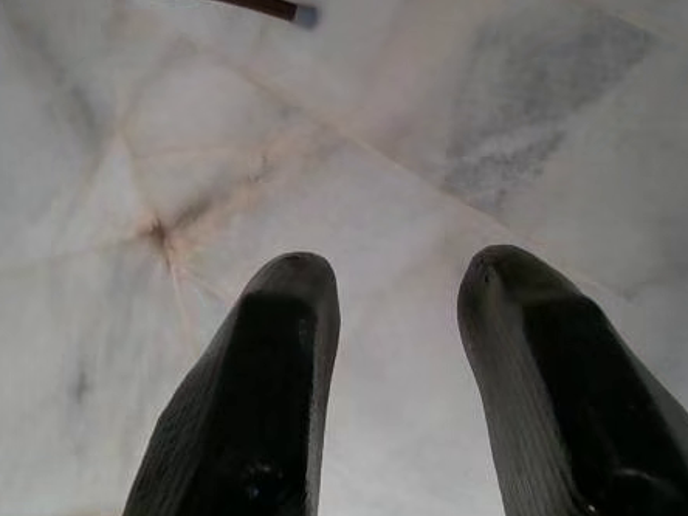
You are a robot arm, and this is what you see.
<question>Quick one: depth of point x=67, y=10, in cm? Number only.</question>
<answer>85.6</answer>
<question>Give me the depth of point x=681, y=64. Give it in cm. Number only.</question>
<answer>63.7</answer>
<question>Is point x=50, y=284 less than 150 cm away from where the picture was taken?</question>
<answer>yes</answer>
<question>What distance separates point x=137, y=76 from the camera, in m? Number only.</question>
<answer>0.823</answer>
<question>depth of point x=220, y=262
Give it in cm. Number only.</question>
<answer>76.9</answer>
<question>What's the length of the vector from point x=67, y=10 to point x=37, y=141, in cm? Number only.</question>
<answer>18.5</answer>
